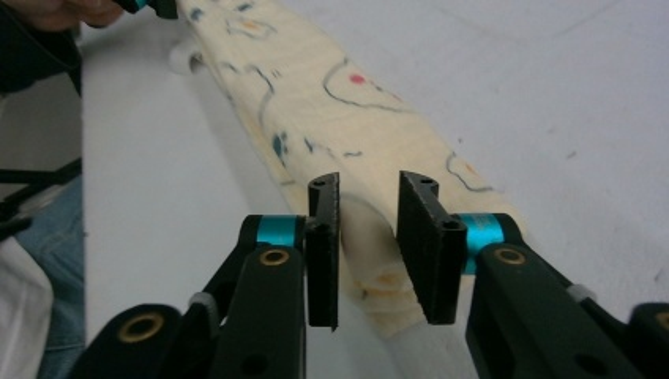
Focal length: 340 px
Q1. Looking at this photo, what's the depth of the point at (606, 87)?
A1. roughly 153 mm

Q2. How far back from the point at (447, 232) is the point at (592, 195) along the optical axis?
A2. roughly 57 mm

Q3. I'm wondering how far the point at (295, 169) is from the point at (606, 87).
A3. roughly 144 mm

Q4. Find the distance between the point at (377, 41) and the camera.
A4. roughly 222 mm

